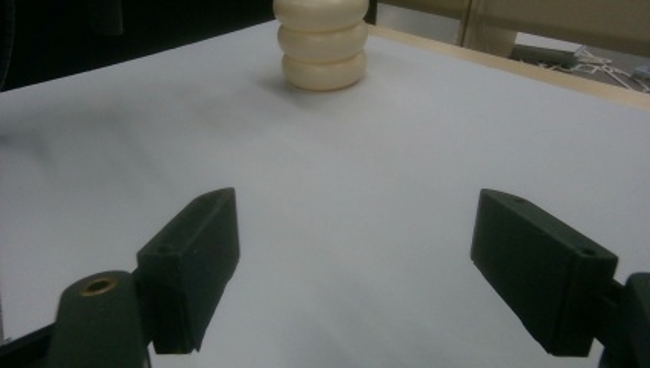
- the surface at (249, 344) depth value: 6.8 inches.
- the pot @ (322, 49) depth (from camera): 13.8 inches.
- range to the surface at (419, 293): 7.4 inches.
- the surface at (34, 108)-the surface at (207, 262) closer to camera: The surface at (207, 262).
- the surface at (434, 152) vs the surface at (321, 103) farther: The surface at (321, 103).
